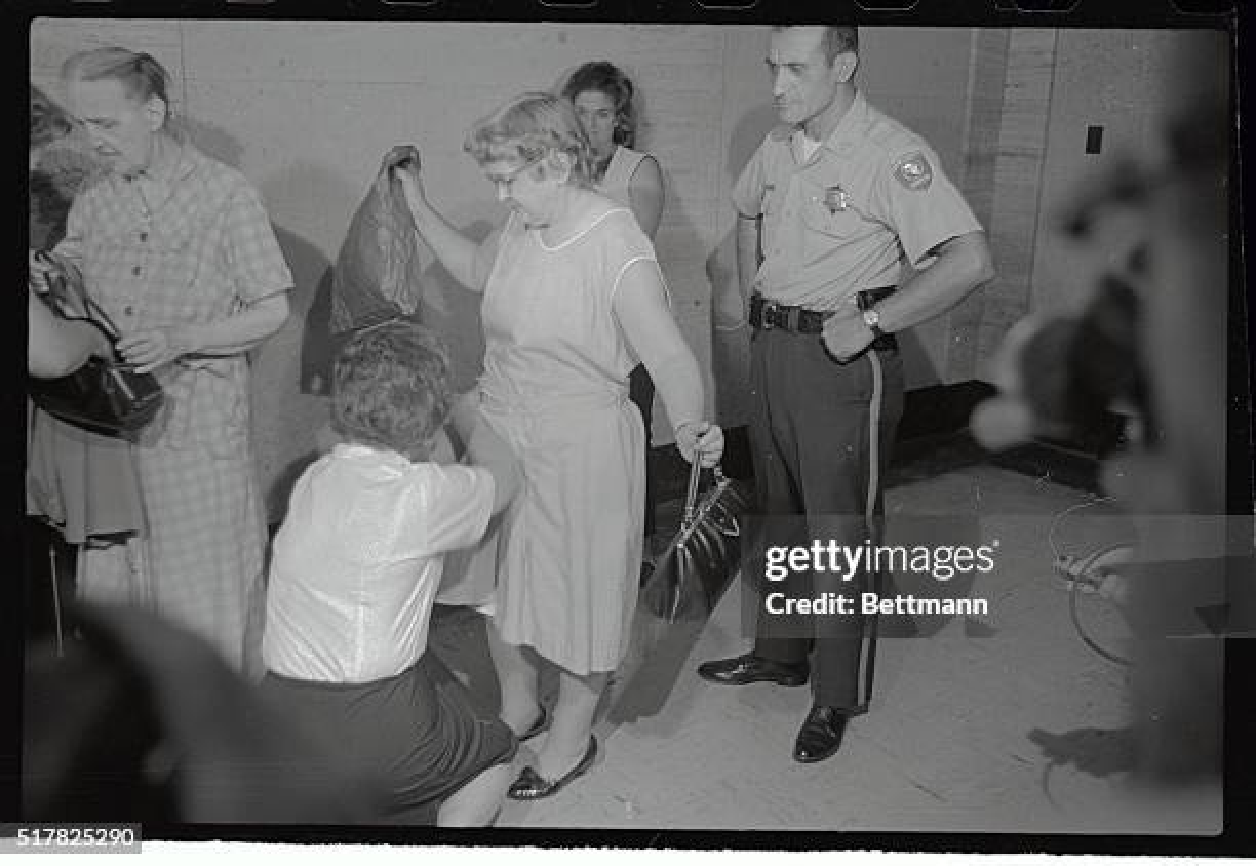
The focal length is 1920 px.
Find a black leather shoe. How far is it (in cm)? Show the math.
Position in the image: (754, 672)
Edge pixels: (698, 670), (809, 672)
Size in the image = √((809 − 698)² + (672 − 670)²) = 111 px
Real size ≈ 26.6 cm
Distance from the camera = focal length × real size ÷ size in the image = 1920 × 26.6 ÷ 111 = 460.1 cm
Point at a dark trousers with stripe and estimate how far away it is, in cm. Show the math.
Position in the image: (821, 493)
Edge pixels: (813, 337), (830, 702)
Size in the image = √((830 − 813)² + (702 − 337)²) = 365 px
Real size ≈ 86.8 cm
Distance from the camera = focal length × real size ÷ size in the image = 1920 × 86.8 ÷ 365 = 456.6 cm
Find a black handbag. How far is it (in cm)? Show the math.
Position in the image: (95, 378)
Edge pixels: (44, 253), (122, 436)
Size in the image = √((122 − 44)² + (436 − 253)²) = 199 px
Real size ≈ 46.7 cm
Distance from the camera = focal length × real size ÷ size in the image = 1920 × 46.7 ÷ 199 = 450.6 cm
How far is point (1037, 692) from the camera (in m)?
4.598
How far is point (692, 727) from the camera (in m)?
4.602
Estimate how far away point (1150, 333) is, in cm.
451.3
